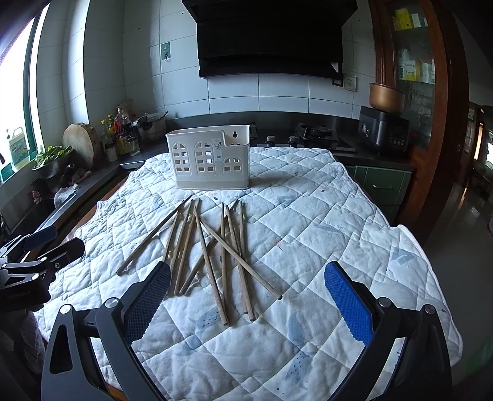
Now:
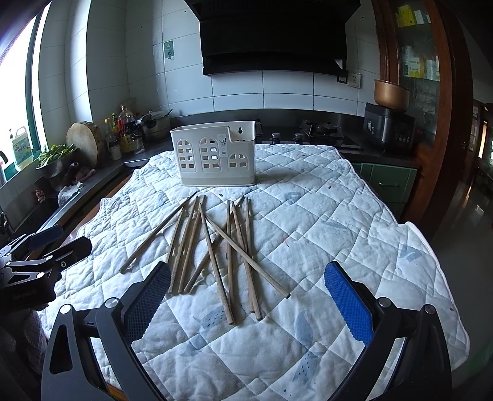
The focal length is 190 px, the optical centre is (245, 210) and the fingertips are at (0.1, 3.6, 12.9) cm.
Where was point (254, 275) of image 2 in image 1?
[248, 277]
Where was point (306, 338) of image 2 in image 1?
[298, 338]
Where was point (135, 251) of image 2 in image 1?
[131, 253]
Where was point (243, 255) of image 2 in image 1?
[237, 257]
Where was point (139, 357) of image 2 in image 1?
[138, 357]
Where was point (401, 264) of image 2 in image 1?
[392, 266]
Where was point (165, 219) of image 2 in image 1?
[161, 222]
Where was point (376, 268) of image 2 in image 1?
[367, 270]
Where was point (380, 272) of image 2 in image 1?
[372, 274]
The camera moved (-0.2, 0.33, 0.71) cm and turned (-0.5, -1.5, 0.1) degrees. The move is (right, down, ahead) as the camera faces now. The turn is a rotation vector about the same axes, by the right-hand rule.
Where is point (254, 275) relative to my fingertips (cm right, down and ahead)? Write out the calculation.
Same point in image 1: (248, 277)
Lens distortion: small
Corrected for the turn = (248, 277) rotated by (0.5, 1.5, -0.1) degrees = (253, 275)
Disparity in x = 253 - 254 = -1 px, too small to triangulate
Estimated depth ≈ 23.7 cm
Right of the camera ≈ 1.2 cm
Down from the camera ≈ 8.4 cm
Offset = (right, down, depth) - fingertips = (1.2, 8.4, 23.7) - (0.1, 3.6, 12.9) = (1.1, 4.8, 10.8) cm
Would the fingertips close on that exact spot? no
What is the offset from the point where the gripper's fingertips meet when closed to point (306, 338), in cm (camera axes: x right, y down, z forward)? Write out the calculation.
Same point in image 1: (298, 338)
Lens distortion: too large to triangulate
Estimated depth ≈ 15.9 cm
Right of the camera ≈ 6.3 cm
Down from the camera ≈ 13.4 cm
Offset = (right, down, depth) - fingertips = (6.3, 13.4, 15.9) - (0.1, 3.6, 12.9) = (6.2, 9.8, 3.0) cm
Would the fingertips close on that exact spot? no
